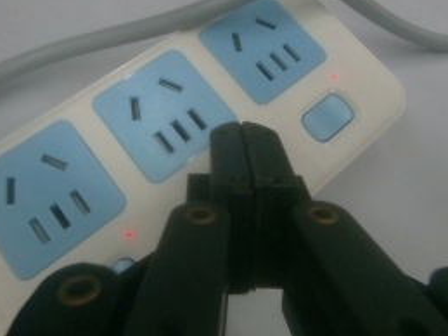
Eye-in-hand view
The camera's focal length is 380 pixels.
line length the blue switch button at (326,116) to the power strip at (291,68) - 0.020 m
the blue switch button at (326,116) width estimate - 0.011 m
